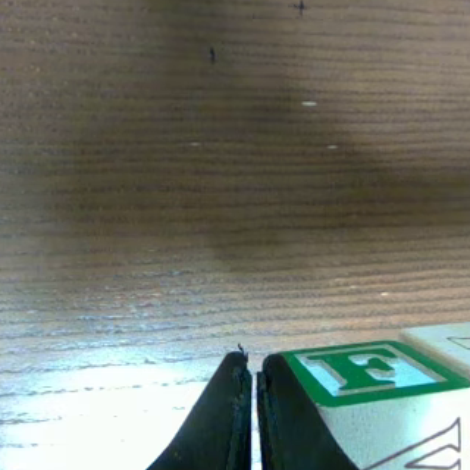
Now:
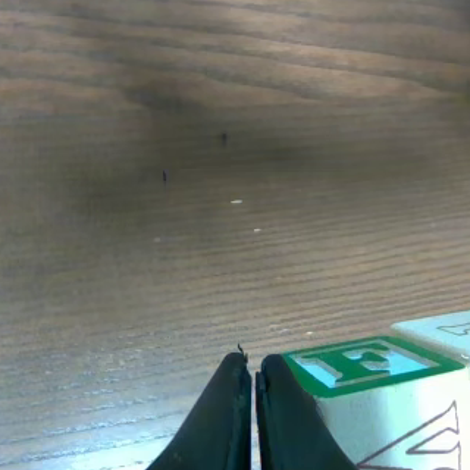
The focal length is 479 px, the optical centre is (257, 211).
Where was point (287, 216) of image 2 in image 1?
[375, 133]
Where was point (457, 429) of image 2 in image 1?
moved
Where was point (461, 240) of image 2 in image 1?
out of view
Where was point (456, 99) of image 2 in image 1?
out of view
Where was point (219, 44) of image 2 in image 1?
out of view
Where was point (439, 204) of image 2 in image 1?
out of view
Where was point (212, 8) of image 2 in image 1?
out of view
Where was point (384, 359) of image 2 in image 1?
on the gripper
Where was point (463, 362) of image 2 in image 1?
on the gripper
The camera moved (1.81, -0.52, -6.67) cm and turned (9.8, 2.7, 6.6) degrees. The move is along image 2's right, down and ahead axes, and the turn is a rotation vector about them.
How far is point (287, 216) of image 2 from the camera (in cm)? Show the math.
Match in image 1: (375, 133)
Lens distortion: small
Without the rotation = (375, 133) rotated by (-9.8, -2.7, -6.6) degrees = (345, 204)
Disparity in x = 345 - 287 = 58 px
Pixels from centre = 345 - 257 = 88 px
Depth = (focal length × move right - pixels from centre × move ahead) / disparity = (479 × 1.81 - 88 × (-6.67)) / 58 = (866.99 - (-586.96)) / 58 = 1453.95 / 58 = 25.1 cm
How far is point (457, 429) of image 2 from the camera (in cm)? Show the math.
Match in image 1: it moved, so can't triangulate
Estimated depth ≈ 8.3 cm
